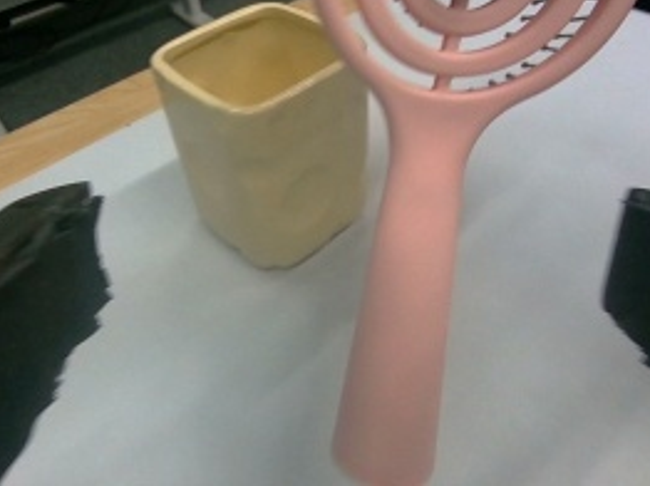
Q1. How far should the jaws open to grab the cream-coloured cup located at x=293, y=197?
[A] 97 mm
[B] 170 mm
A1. A

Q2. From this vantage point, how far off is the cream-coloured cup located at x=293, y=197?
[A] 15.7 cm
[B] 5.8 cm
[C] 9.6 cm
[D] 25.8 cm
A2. D

